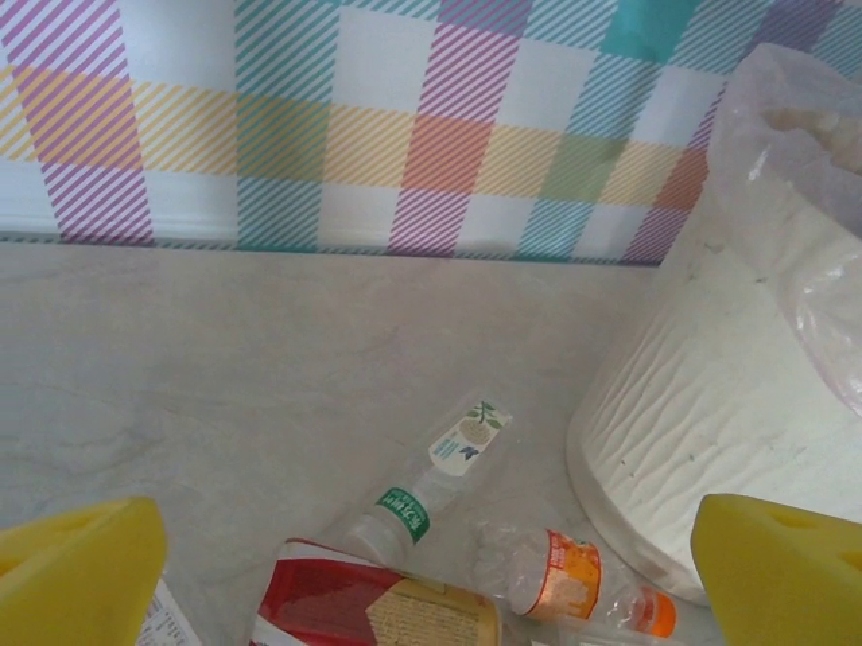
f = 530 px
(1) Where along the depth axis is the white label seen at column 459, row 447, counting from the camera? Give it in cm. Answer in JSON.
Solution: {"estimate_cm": 39.4}
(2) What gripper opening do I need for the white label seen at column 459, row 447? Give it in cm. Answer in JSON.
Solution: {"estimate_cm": 2.9}
